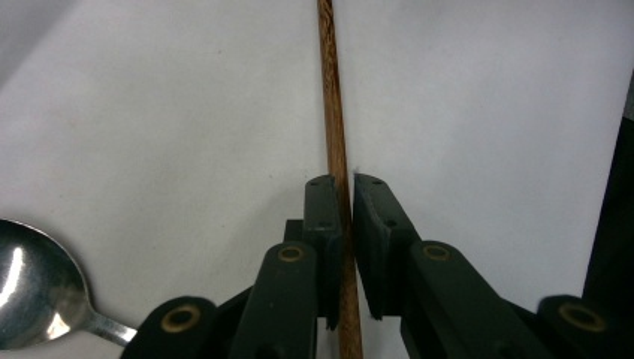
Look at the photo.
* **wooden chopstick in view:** 1
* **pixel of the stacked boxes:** not in view
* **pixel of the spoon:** (x=29, y=292)
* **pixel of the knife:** not in frame
